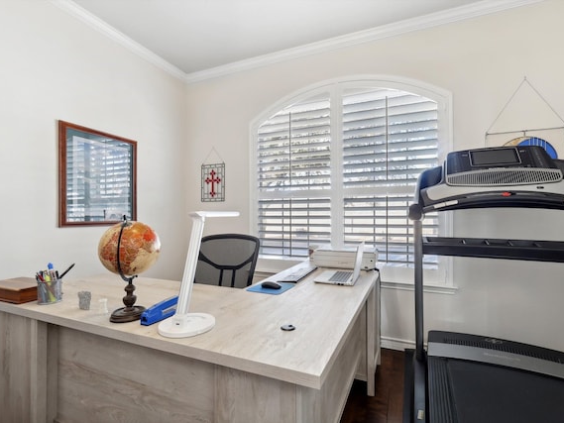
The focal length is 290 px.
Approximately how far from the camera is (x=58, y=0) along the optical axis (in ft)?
7.30

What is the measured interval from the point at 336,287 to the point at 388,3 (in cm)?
219

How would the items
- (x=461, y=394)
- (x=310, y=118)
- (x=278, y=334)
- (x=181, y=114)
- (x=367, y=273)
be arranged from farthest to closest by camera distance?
(x=181, y=114) → (x=310, y=118) → (x=367, y=273) → (x=461, y=394) → (x=278, y=334)

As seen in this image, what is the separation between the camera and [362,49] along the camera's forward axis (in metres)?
2.61

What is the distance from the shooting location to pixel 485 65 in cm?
221

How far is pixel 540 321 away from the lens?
6.72ft

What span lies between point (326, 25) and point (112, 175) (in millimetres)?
2292

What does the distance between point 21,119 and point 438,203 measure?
2.79m

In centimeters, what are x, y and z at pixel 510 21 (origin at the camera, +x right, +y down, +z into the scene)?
(174, -144, 214)

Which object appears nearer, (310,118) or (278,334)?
(278,334)

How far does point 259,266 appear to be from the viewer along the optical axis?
3.01 metres

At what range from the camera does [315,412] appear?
1017 mm

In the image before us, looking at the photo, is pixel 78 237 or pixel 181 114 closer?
pixel 78 237

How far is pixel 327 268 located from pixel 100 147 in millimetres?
2160

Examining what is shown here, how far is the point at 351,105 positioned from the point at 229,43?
1306mm

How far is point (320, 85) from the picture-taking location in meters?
2.75

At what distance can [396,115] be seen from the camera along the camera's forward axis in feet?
8.06

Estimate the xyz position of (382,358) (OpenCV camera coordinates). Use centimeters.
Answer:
(82, 120, 234)

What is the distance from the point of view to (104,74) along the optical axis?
2593 mm

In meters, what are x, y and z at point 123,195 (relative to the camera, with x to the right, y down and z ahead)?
(-1.47, -0.15, 2.73)

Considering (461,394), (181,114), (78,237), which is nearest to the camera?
(461,394)

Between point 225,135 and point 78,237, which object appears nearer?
point 78,237

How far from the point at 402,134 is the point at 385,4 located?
1.00 meters
